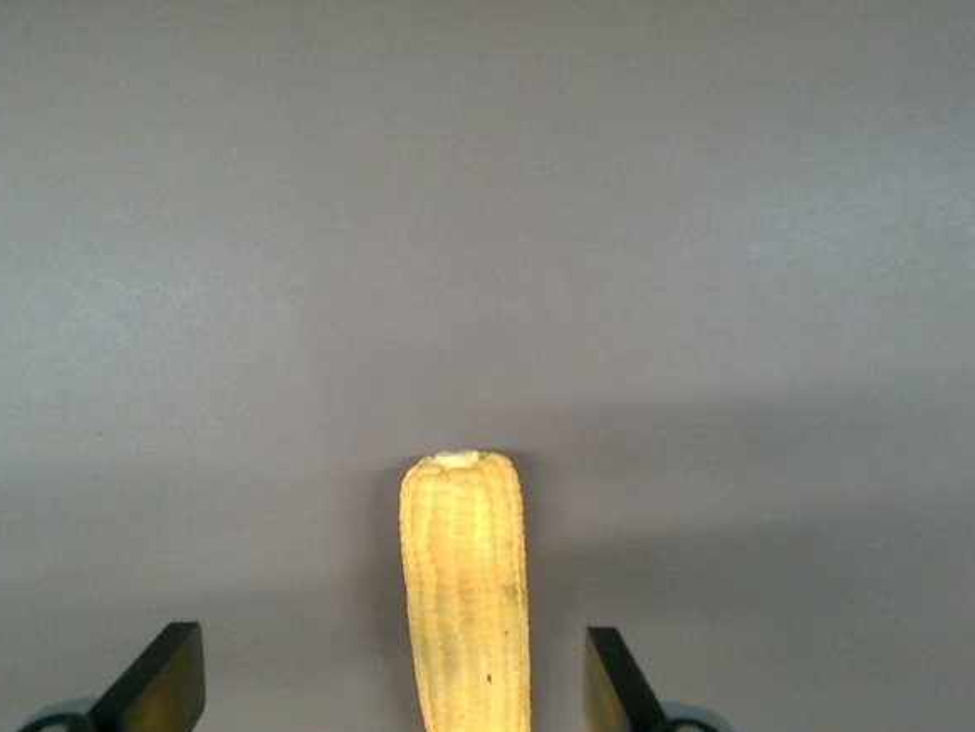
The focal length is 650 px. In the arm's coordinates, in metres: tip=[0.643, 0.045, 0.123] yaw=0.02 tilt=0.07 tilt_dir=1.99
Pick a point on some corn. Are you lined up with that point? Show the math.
Corn: pixel (462, 504)
Spot straight below the gripper: (417, 552)
Error right in the picture ~ 0.017 m
Error up in the picture ~ 0.019 m
Picture right, in the arm's axes = (cos(yaw), sin(yaw)) = (cos(0.02), sin(0.02)) = (1.000, 0.020)
Picture up, in the arm's axes = (-sin(yaw), cos(yaw)) = (-0.020, 1.000)
Move = error right * picture right + error up * picture up = 0.017 * (1.000, 0.020) + 0.019 * (-0.020, 1.000) = (0.017, 0.019) m
Goal = tip + move = (0.643, 0.045) + (0.017, 0.019) = (0.660, 0.064) m
Length of the move = sqrt(0.017**2 + 0.019**2) = 0.025 m
Lined up (within 0.02 m)? 0.025 >= 0.02, so no
